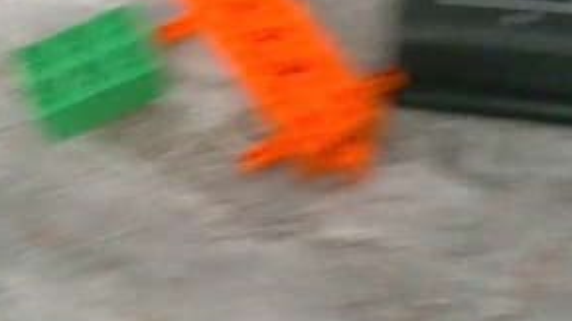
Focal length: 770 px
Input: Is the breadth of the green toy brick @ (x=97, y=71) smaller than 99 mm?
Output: yes
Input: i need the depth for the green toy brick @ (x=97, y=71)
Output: 271 mm
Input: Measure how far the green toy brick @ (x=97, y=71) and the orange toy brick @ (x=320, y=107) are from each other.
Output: 80 mm
